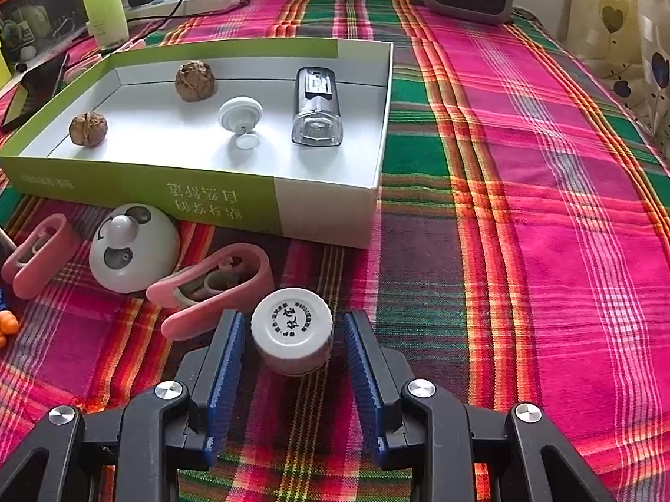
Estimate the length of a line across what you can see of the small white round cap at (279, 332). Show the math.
Actual size: about 2.6 cm
Edge pixels: (251, 332), (332, 332)
Apparent size = 332 - 251 = 81 px
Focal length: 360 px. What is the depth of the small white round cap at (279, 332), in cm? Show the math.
Distance = focal length * actual size / apparent size = 360 * 2.6 / 81 = 11.6 cm
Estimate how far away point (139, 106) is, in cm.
25.7
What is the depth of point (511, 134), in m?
0.195
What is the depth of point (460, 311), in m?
0.129
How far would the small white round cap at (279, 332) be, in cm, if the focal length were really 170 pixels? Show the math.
Distance = focal length * actual size / apparent size = 170 * 2.6 / 81 = 5.5 cm
